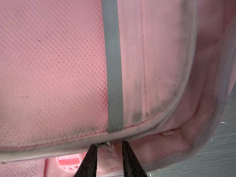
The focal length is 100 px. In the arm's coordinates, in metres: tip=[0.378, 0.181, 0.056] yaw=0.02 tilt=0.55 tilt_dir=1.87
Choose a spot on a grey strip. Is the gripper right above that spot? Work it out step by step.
Grey strip: at (113, 69)
Going straight down, the gripper lands at: (110, 145)
Offset right in the picture ≈ 0.007 m
Offset up in the picture ≈ 0.062 m
Picture right, in the arm's axes = (cos(yaw), sin(yaw)) = (cos(0.02), sin(0.02)) = (1.000, 0.020)
Picture up, in the arm's axes = (-sin(yaw), cos(yaw)) = (-0.020, 1.000)
Move = offset right × picture right + offset up × picture up = 0.007 × (1.000, 0.020) + 0.062 × (-0.020, 1.000) = (0.006, 0.062) m
Target = tip + move = (0.378, 0.181) + (0.006, 0.062) = (0.384, 0.243) m
Length of the move = √(0.006² + 0.062²) = 0.062 m
Lined up (within 0.02 m)? 0.062 ≥ 0.02, so no
